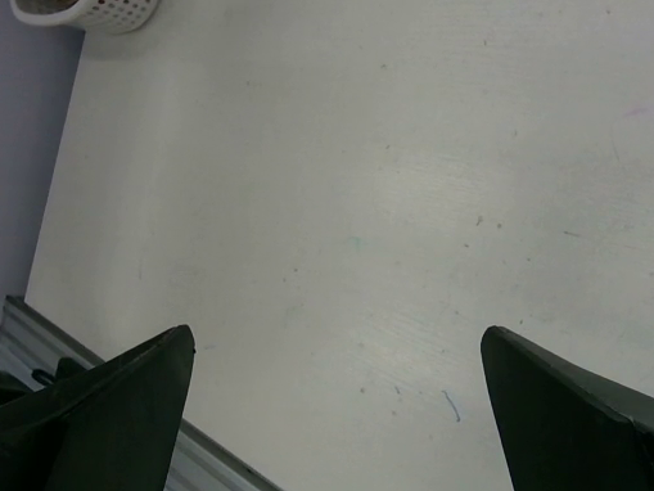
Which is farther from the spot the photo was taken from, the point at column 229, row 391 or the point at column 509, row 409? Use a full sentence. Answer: Out of the point at column 229, row 391 and the point at column 509, row 409, the one further from the camera is the point at column 229, row 391.
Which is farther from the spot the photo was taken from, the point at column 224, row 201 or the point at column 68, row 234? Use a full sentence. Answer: Out of the point at column 224, row 201 and the point at column 68, row 234, the one further from the camera is the point at column 68, row 234.
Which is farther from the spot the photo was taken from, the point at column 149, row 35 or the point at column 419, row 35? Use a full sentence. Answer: Out of the point at column 149, row 35 and the point at column 419, row 35, the one further from the camera is the point at column 149, row 35.
